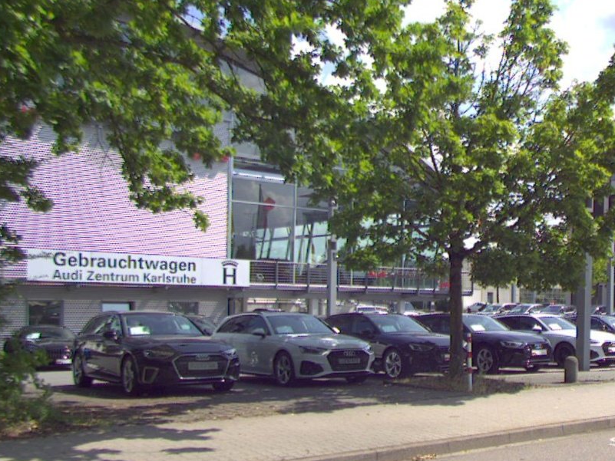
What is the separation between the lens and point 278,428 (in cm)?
861

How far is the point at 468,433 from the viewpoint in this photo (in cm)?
844

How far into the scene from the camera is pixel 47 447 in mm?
7501

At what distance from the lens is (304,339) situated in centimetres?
1406

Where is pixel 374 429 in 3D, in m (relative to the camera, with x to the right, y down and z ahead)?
(0.75, 2.17, 8.45)

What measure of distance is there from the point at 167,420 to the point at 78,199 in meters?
20.6

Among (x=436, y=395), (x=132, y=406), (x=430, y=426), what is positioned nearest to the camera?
(x=430, y=426)

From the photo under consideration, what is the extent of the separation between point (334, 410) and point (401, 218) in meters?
5.05

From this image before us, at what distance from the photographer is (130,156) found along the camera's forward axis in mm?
13262

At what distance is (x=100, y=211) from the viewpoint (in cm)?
2869

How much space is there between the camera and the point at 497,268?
1580 centimetres

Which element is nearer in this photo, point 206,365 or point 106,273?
point 206,365

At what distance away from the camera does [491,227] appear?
1360 cm

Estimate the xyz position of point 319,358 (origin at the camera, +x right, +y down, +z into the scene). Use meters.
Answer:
(0.23, 2.22, 13.70)

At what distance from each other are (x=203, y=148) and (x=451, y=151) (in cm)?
398

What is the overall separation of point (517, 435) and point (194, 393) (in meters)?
5.93

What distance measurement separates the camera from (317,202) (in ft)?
48.3

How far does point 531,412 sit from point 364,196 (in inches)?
194

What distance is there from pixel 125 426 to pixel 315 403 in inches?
117

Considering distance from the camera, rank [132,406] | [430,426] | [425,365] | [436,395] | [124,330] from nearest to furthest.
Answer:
[430,426] → [132,406] → [436,395] → [124,330] → [425,365]

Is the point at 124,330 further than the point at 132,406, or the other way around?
the point at 124,330

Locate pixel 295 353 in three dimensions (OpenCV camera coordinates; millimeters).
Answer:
(-206, 2153, 13895)

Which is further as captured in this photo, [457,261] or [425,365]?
[425,365]
